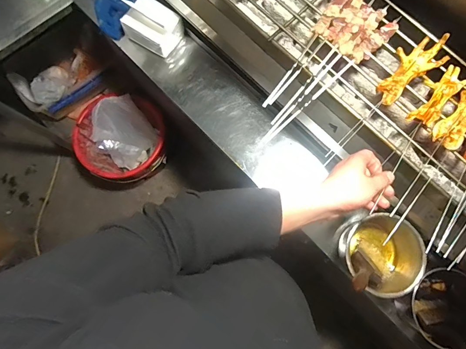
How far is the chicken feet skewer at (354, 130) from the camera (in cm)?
50.2
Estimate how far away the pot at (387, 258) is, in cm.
60.1
